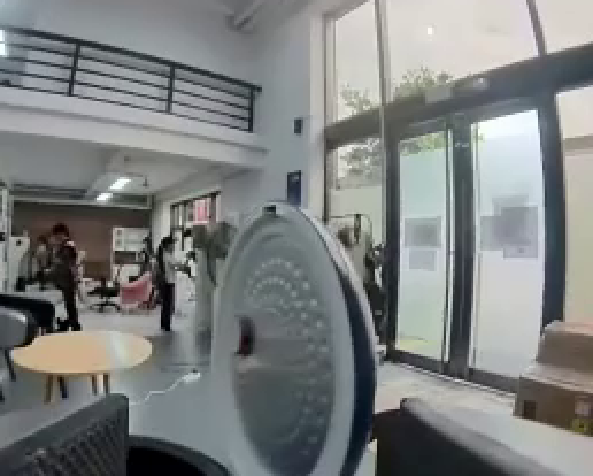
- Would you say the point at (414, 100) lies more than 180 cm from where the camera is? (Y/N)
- Y
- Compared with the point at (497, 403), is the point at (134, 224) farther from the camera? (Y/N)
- Y
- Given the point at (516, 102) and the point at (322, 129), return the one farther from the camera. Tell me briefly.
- Looks like the point at (322, 129).
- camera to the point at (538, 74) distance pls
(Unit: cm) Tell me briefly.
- 251 cm, roughly.
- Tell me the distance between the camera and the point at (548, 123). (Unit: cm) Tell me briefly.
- 252 cm, roughly.
